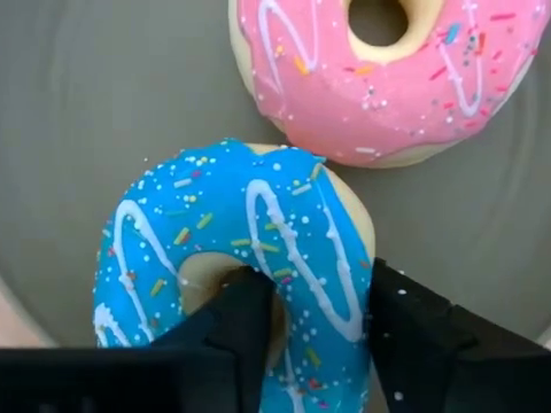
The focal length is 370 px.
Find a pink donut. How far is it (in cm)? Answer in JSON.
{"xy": [373, 104], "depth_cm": 8.1}
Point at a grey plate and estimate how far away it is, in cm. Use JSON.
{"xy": [87, 85], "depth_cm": 11.5}
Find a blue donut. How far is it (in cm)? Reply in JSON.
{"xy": [230, 201], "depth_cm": 7.7}
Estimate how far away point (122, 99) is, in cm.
11.4
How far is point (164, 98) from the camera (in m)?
0.112
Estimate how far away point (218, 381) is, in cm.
4.9
